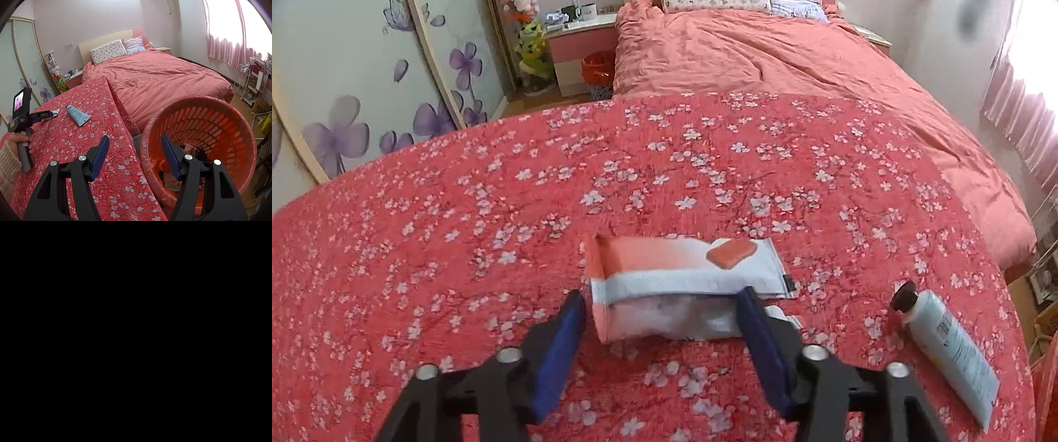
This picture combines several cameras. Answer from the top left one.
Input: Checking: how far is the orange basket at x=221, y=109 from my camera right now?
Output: 9 in.
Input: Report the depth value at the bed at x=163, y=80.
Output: 34 in.
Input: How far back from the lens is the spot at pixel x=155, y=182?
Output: 5 in.
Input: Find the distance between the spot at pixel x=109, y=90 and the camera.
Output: 13 in.
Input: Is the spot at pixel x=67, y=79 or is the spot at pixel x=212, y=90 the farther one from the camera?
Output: The spot at pixel x=67, y=79.
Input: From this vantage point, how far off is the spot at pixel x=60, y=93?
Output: 74 in.
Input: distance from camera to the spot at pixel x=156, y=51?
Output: 67 in.
